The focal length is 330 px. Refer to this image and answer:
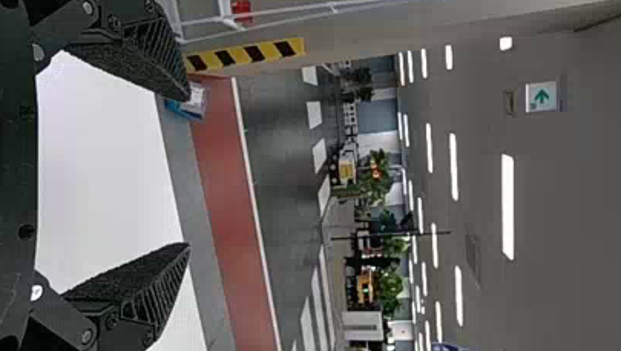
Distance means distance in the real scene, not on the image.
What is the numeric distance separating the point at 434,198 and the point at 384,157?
8.682 ft

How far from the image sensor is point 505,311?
4.26 metres

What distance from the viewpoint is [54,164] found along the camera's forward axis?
0.34 meters

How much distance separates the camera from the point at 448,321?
765.5cm

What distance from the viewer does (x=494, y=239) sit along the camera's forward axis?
14.579 feet

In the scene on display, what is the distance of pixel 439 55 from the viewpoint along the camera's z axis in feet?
21.49

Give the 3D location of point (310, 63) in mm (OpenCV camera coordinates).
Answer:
(1, -859, 2532)

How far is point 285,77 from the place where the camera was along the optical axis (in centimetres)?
507.6

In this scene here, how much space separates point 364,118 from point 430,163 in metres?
4.87

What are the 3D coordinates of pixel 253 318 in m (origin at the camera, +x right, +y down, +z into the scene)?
(-0.502, 1.267, 2.964)

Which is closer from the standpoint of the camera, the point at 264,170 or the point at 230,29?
the point at 230,29

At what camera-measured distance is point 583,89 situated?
2.34m

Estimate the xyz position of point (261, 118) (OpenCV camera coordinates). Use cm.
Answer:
(-54.6, -63.6, 372.1)

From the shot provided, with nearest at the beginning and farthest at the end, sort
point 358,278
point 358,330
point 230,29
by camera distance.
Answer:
point 230,29 → point 358,330 → point 358,278

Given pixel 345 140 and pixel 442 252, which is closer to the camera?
pixel 442 252

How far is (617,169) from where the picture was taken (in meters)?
2.10

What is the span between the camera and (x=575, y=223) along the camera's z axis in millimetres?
2594

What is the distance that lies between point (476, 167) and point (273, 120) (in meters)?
3.11

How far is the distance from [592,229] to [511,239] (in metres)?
1.51

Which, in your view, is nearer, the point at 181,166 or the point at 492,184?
the point at 181,166

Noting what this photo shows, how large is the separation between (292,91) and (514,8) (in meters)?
3.97

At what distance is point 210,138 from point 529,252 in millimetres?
3364

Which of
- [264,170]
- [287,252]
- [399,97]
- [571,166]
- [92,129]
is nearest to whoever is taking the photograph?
[92,129]
